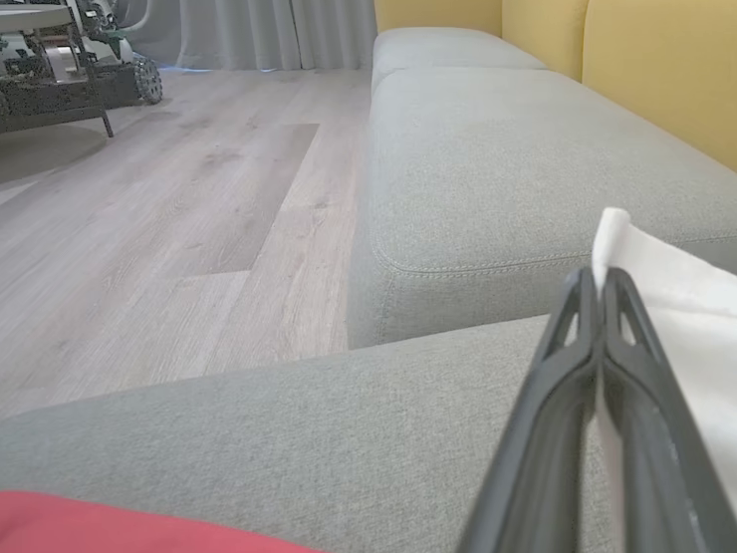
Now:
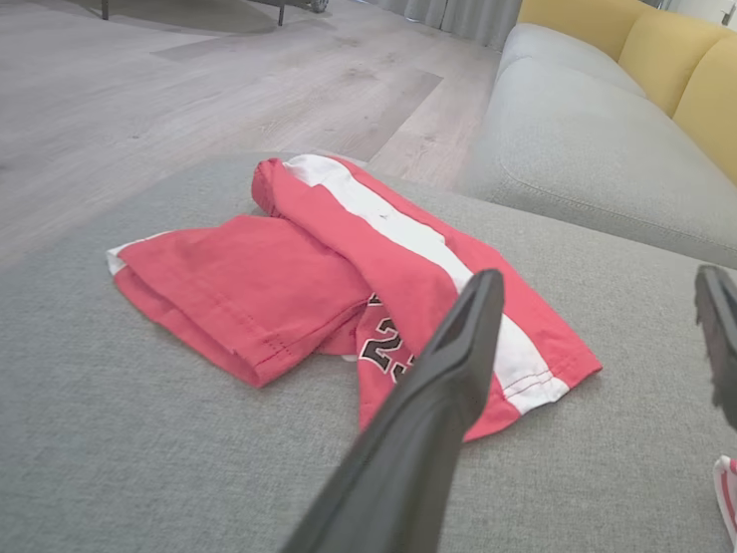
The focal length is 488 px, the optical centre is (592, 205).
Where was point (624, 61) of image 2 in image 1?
[508, 33]
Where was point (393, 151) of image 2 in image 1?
[280, 241]
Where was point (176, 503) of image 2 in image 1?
out of view
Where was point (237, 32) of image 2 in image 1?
[57, 166]
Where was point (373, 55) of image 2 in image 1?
[232, 129]
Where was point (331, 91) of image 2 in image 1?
[187, 194]
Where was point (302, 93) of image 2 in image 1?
[151, 212]
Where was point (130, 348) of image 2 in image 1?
out of view
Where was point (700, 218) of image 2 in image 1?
[666, 214]
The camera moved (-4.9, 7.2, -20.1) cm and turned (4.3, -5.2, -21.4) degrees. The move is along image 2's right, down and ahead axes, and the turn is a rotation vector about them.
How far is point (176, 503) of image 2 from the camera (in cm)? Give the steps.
Same point in image 1: out of view, so can't triangulate
Depth ≈ 18.2 cm
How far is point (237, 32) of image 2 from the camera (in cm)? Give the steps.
Same point in image 1: (57, 166)
Lens distortion: too large to triangulate
Depth ≈ 179.3 cm
